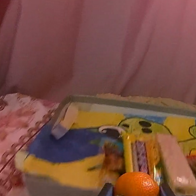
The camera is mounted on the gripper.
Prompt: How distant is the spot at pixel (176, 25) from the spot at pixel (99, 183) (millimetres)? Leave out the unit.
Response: 409

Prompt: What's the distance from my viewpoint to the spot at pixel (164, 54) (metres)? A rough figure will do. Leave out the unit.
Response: 0.52

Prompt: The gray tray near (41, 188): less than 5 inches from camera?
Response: No.

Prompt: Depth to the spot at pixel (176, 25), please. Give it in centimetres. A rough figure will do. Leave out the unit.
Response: 48

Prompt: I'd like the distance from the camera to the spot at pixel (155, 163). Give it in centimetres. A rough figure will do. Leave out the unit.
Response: 26

